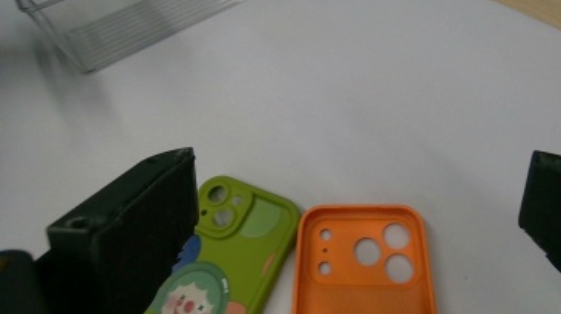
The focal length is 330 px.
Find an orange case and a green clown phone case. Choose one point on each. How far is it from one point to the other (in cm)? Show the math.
Orange case: pixel (344, 284), depth ≈ 19.1 cm
Green clown phone case: pixel (218, 285), depth ≈ 18.7 cm
Gap in the image plane ≈ 7.1 cm
Depth gap = 19.1 − 18.7 = 0.4 cm
Distance = √(gap in the image plane² + depth gap²) = √(7.1² + 0.4²) = 7.1 cm
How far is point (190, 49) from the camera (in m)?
0.337
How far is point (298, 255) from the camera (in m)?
0.192
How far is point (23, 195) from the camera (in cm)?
25.1
